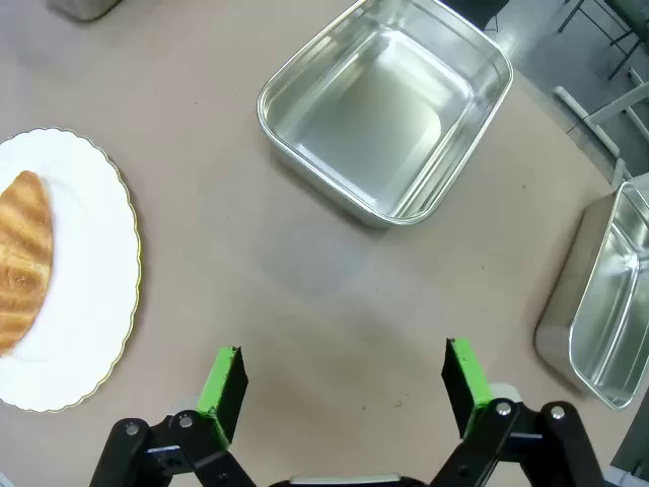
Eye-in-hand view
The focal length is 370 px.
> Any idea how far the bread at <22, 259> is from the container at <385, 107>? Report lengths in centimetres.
That's roughly 29.7 cm.
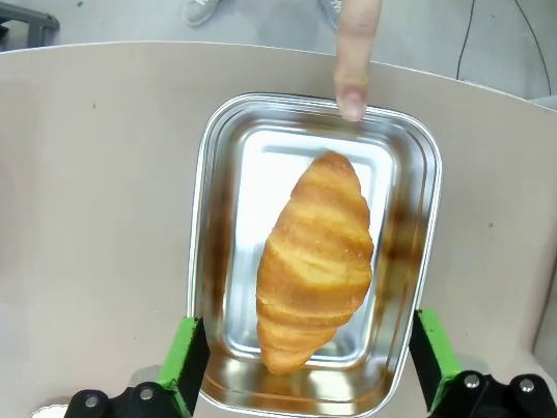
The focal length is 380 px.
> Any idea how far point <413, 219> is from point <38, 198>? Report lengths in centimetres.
That's roughly 27.1 cm.
